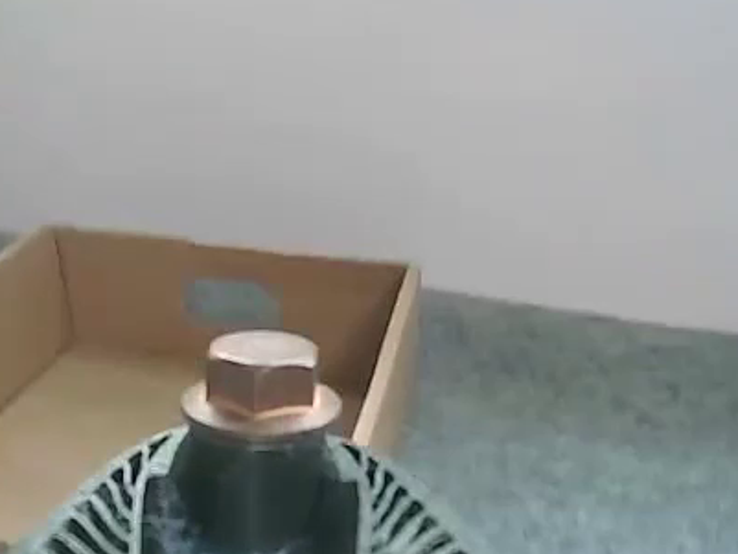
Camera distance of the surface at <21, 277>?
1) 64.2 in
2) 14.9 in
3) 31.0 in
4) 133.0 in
2
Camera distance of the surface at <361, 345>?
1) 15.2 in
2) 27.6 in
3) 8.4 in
1
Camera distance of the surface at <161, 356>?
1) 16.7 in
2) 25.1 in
1
